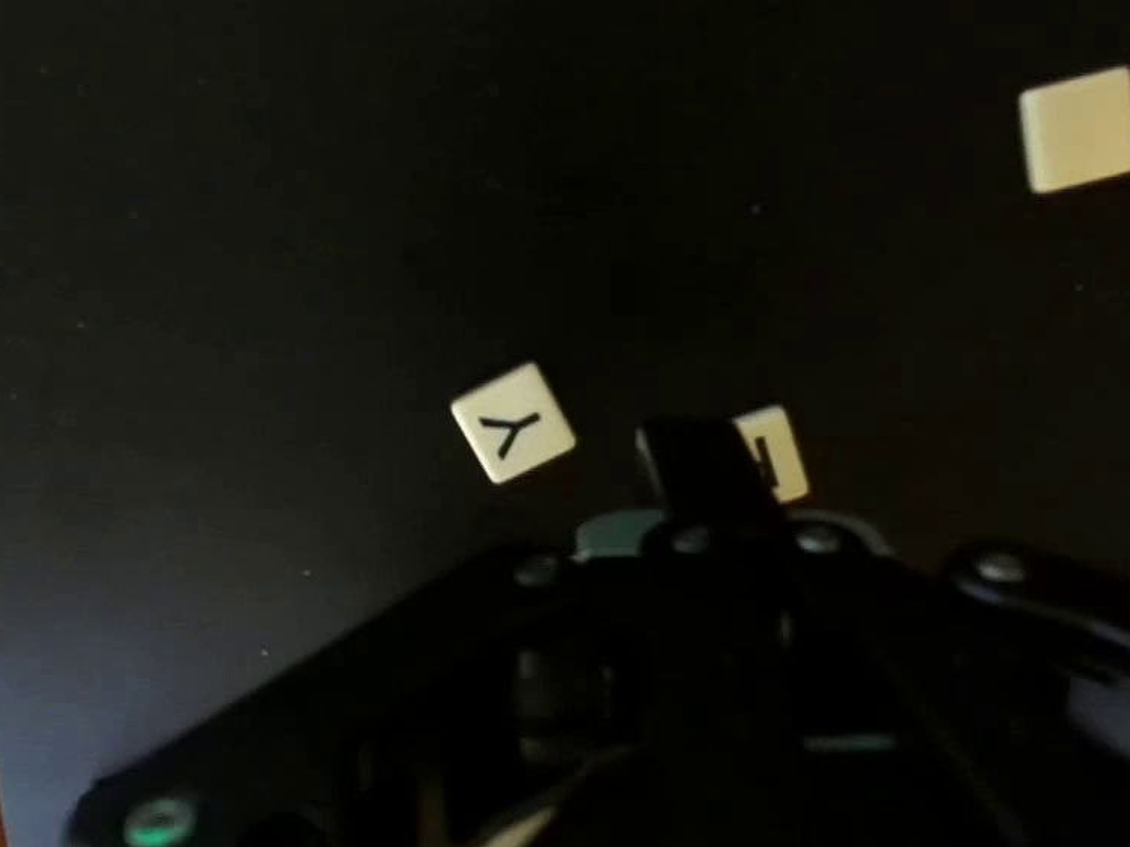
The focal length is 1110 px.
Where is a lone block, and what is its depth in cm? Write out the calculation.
Location: (1080, 129)
Edge pixels: (1070, 78), (1093, 183)
Size in pixels = sqrt((1093 - 1070)^2 + (183 - 78)^2) = 107 px
Real size ≈ 2.0 cm
Depth = focal length * real size / size in pixels = 1110 * 2.0 / 107 = 20.7 cm
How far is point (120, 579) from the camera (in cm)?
23.4
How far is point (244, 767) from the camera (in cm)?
9.0
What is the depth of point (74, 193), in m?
0.211
